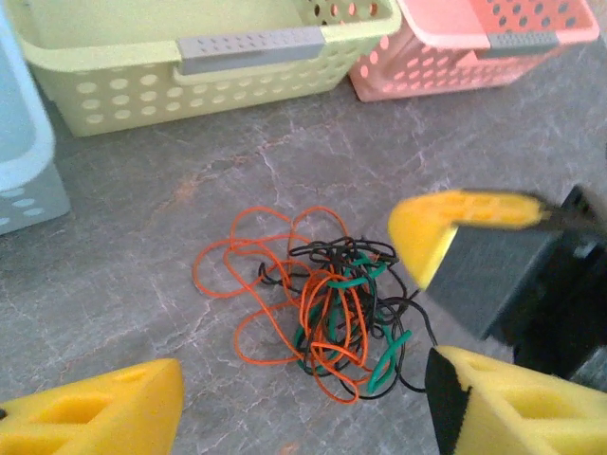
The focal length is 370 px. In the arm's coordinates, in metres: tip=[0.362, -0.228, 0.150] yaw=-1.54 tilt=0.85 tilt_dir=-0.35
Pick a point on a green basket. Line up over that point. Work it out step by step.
Green basket: pixel (142, 90)
Spot straight below the gripper: (216, 359)
Gap right in the picture: about -0.055 m
Gap up in the picture: about 0.137 m
Picture right, in the arm's axes = (cos(yaw), sin(yaw)) = (cos(-1.54), sin(-1.54)) = (0.031, -1.000)
Picture up, in the arm's axes = (-sin(yaw), cos(yaw)) = (1.000, 0.031)
Move = gap right * picture right + gap up * picture up = -0.055 * (0.031, -1.000) + 0.137 * (1.000, 0.031) = (0.135, 0.059) m
Goal = tip + move = (0.362, -0.228) + (0.135, 0.059) = (0.497, -0.169) m
Distance to move = sqrt(0.135^2 + 0.059^2) = 0.147 m
Lined up before moving (within 0.02 m)? 0.147 >= 0.02, so no
